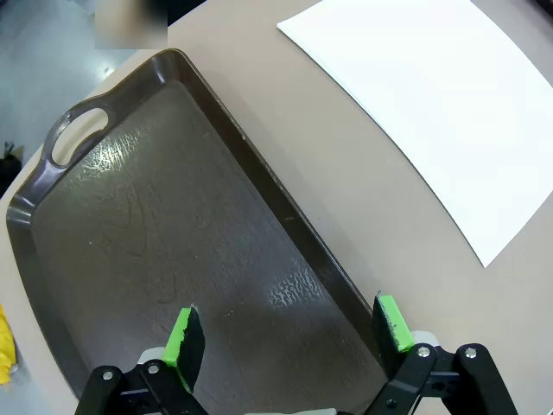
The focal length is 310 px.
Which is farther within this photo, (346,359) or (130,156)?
(130,156)

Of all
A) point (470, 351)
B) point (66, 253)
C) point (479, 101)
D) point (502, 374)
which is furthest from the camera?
point (66, 253)

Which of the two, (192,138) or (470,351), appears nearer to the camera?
(470,351)

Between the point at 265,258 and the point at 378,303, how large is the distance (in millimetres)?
123

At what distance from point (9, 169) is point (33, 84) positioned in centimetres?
64.8

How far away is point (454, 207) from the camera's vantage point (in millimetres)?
226

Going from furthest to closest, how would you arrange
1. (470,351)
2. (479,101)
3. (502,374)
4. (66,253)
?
(66,253) → (479,101) → (502,374) → (470,351)

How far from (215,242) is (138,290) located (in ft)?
0.273

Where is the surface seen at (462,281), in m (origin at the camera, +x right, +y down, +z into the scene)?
(0.151, 0.057, 0.216)

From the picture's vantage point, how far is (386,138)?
24.2cm

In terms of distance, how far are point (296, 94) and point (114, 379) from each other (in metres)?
0.246

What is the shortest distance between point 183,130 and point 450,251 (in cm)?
24.7

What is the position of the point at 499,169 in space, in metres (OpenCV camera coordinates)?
(0.197, -0.036, 0.224)

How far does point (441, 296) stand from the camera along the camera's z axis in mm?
217

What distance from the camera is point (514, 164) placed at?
22.2 cm

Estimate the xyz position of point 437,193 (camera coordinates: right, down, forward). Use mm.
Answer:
(131, -14, 229)

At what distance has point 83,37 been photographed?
1499 millimetres

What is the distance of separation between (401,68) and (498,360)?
0.277m

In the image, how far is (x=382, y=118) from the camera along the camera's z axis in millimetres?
245

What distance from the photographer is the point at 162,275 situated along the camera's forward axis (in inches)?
9.67

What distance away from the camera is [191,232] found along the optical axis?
0.811 feet

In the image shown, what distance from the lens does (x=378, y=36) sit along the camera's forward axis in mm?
257
